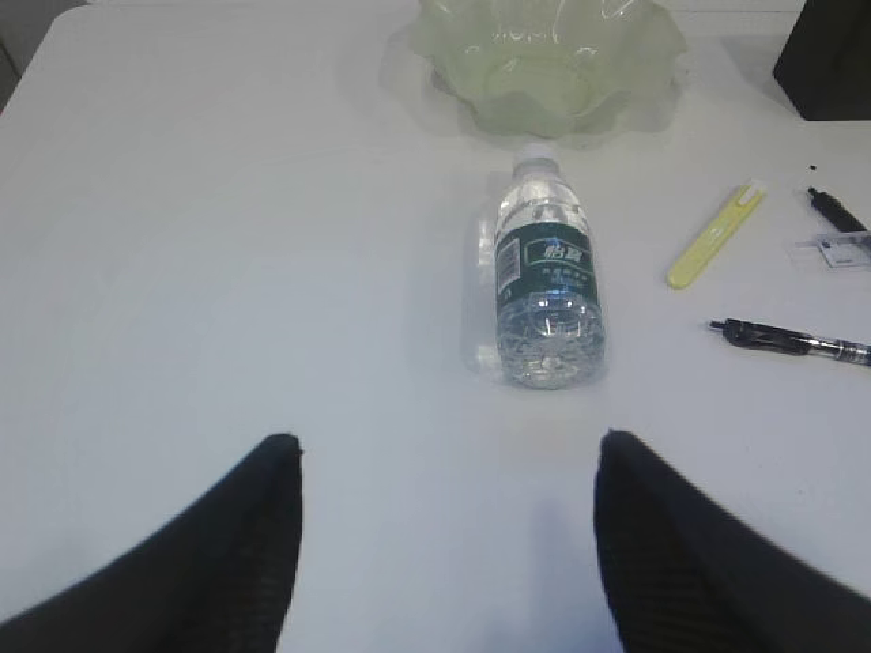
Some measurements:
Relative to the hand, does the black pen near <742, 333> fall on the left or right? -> My answer: right.
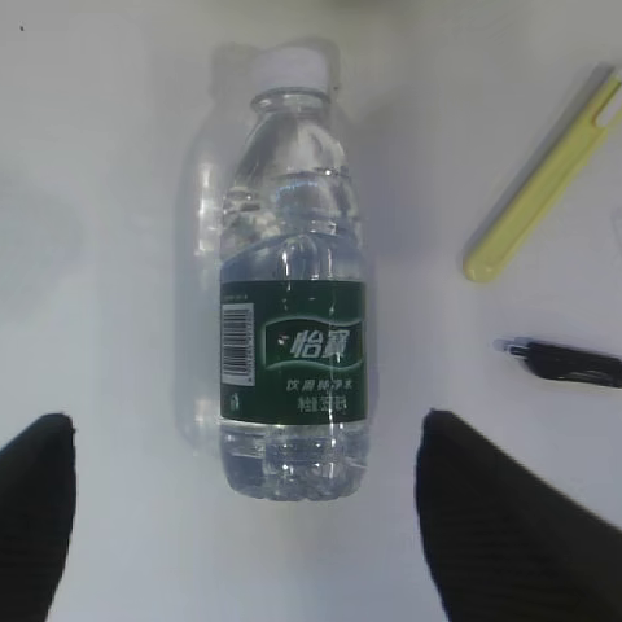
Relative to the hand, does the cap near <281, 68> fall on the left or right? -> My answer: right.
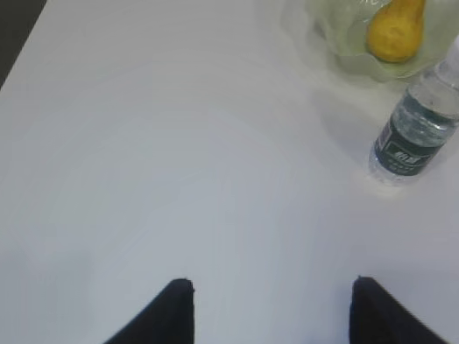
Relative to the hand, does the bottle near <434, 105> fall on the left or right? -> My answer: right.
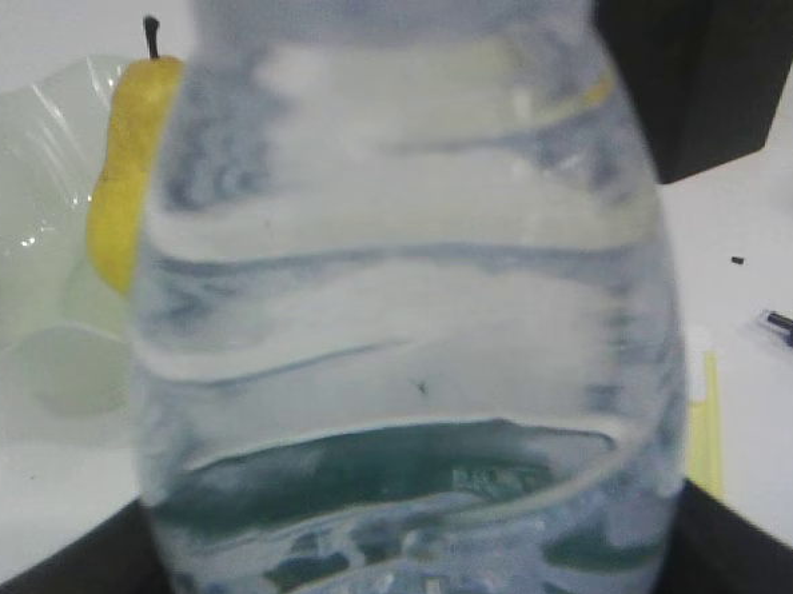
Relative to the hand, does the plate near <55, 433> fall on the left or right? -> My answer: left.
